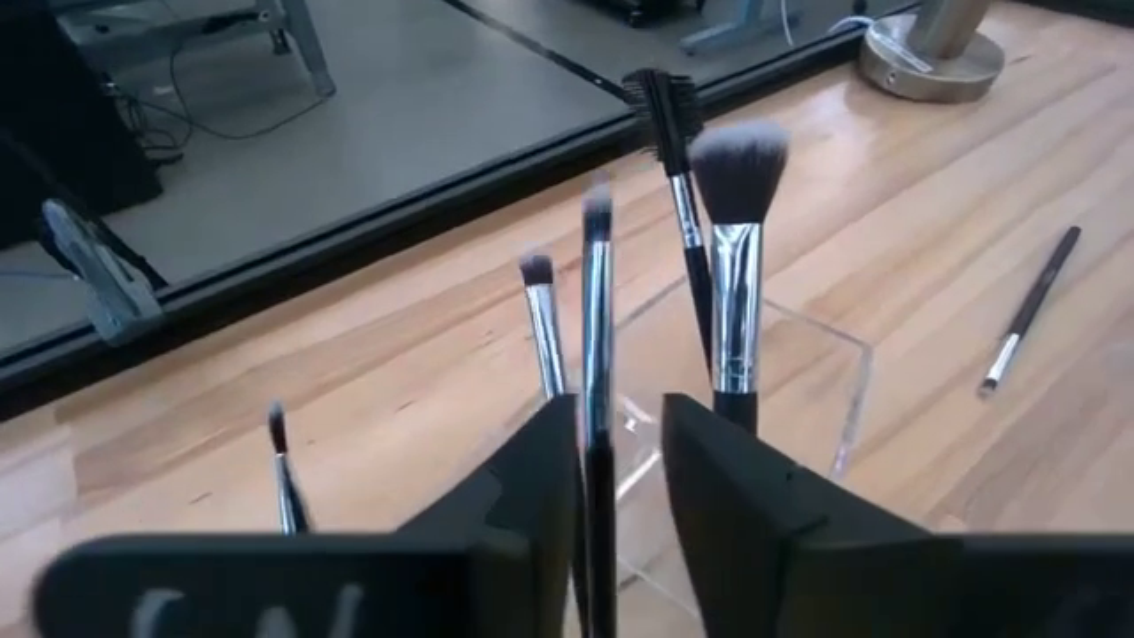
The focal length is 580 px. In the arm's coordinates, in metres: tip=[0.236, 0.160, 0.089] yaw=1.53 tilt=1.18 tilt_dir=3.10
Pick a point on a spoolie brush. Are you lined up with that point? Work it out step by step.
Spoolie brush: pixel (661, 108)
Spot straight below the gripper: (604, 620)
Gap right in the image: about 0.014 m
Gap up in the image: about 0.089 m
Image right, in the arm's axes = (cos(yaw), sin(yaw)) = (cos(1.53), sin(1.53)) = (0.041, 0.999)
Image up, in the arm's axes = (-sin(yaw), cos(yaw)) = (-0.999, 0.041)
Move = gap right * image right + gap up * image up = 0.014 * (0.041, 0.999) + 0.089 * (-0.999, 0.041) = (-0.088, 0.018) m
New position = tip + move = (0.236, 0.160) + (-0.088, 0.018) = (0.148, 0.178) m
Length of the move = sqrt((-0.088)^2 + 0.018^2) = 0.090 m
Lined up (within 0.02 m)? 0.090 >= 0.02, so no
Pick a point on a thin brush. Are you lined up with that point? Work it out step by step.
Thin brush: pixel (596, 319)
Spot straight below the gripper: (604, 620)
Gap right in the image: about -0.004 m
Gap up in the image: about 0.032 m
Image right, in the arm's axes = (cos(yaw), sin(yaw)) = (cos(1.53), sin(1.53)) = (0.041, 0.999)
Image up, in the arm's axes = (-sin(yaw), cos(yaw)) = (-0.999, 0.041)
Move = gap right * image right + gap up * image up = -0.004 * (0.041, 0.999) + 0.032 * (-0.999, 0.041) = (-0.032, -0.003) m
New position = tip + move = (0.236, 0.160) + (-0.032, -0.003) = (0.204, 0.157) m
Length of the move = sqrt((-0.032)^2 + (-0.003)^2) = 0.032 m
Lined up (within 0.02 m)? 0.032 >= 0.02, so no
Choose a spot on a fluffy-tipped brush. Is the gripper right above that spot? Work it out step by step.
Fluffy-tipped brush: pixel (734, 231)
Spot straight below the gripper: (604, 620)
Gap right in the image: about 0.034 m
Gap up in the image: about 0.065 m
Image right, in the arm's axes = (cos(yaw), sin(yaw)) = (cos(1.53), sin(1.53)) = (0.041, 0.999)
Image up, in the arm's axes = (-sin(yaw), cos(yaw)) = (-0.999, 0.041)
Move = gap right * image right + gap up * image up = 0.034 * (0.041, 0.999) + 0.065 * (-0.999, 0.041) = (-0.064, 0.037) m
New position = tip + move = (0.236, 0.160) + (-0.064, 0.037) = (0.172, 0.197) m
Length of the move = sqrt((-0.064)^2 + 0.037^2) = 0.074 m
Lined up (within 0.02 m)? 0.074 >= 0.02, so no
